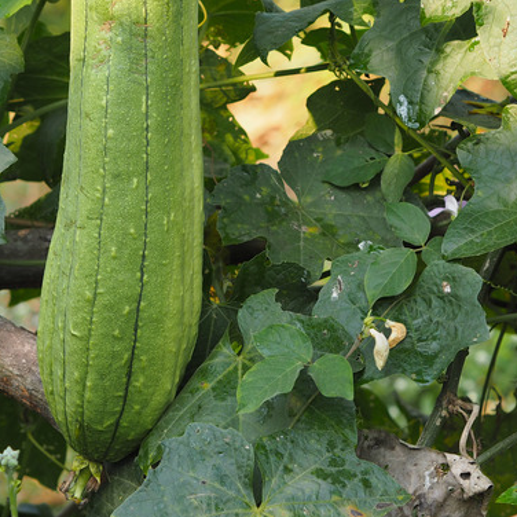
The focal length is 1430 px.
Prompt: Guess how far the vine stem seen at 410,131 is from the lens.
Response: ~0.859 m

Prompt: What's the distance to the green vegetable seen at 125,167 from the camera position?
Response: ~0.787 m

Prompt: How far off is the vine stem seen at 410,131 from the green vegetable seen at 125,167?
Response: ~0.183 m

